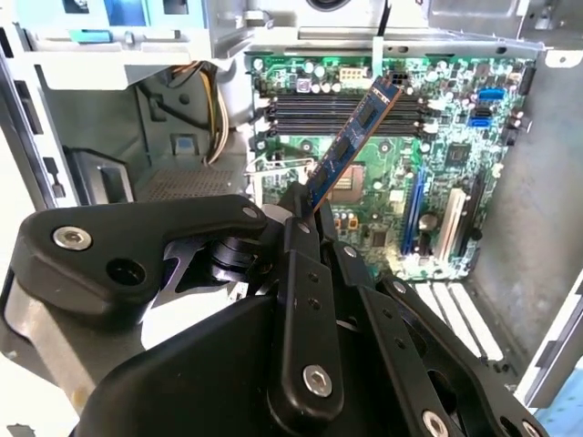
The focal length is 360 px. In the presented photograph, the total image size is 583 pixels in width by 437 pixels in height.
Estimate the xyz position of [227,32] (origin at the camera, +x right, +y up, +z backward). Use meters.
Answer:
(-0.037, 0.110, -0.212)

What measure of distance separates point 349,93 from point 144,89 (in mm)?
186

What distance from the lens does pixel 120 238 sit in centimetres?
7.5

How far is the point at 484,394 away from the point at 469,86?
11.94 inches

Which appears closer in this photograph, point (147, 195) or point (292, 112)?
point (147, 195)

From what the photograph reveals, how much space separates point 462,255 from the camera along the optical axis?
40.5cm

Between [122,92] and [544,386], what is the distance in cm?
41.6

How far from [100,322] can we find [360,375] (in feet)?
0.173

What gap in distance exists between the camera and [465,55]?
0.309m

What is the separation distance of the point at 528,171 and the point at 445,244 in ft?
0.355

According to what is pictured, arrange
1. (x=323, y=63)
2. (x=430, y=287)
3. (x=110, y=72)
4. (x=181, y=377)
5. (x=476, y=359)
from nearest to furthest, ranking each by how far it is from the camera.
(x=181, y=377)
(x=476, y=359)
(x=110, y=72)
(x=323, y=63)
(x=430, y=287)

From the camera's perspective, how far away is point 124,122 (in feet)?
1.000

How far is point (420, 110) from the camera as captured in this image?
0.319 meters

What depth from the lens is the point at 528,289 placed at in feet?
1.054

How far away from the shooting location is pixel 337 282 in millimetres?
109

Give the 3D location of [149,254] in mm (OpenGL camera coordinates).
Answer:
(-30, -8, -76)

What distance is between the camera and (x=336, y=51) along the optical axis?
12.24 inches

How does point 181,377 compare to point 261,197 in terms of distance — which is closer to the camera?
point 181,377

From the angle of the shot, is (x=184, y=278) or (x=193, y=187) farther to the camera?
(x=193, y=187)

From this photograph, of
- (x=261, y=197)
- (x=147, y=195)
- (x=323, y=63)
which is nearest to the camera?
(x=147, y=195)

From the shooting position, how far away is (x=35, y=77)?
175 mm

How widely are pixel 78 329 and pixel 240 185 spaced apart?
25.9 cm

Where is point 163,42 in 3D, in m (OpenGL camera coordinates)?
(-0.061, 0.084, -0.171)
